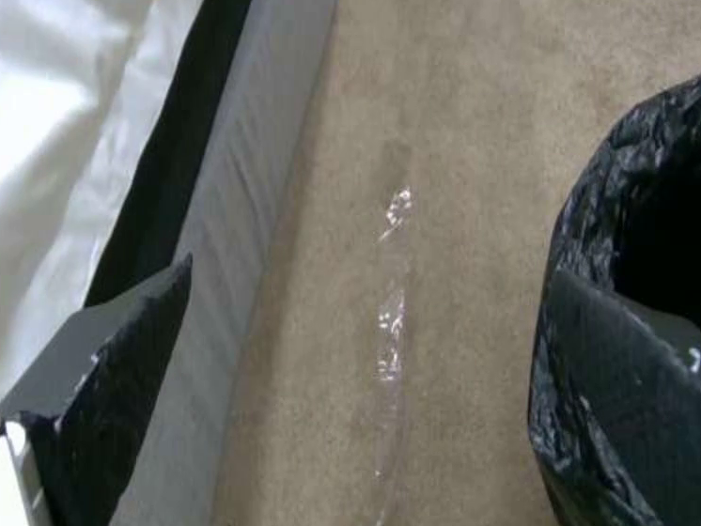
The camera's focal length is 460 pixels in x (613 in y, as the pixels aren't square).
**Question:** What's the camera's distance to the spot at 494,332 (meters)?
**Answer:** 0.520

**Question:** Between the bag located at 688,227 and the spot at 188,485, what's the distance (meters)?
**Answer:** 0.433

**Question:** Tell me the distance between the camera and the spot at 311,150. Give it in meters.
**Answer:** 0.749

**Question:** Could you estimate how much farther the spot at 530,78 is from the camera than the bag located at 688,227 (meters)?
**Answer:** 0.430

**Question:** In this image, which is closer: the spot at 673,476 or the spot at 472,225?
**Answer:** spot at 673,476

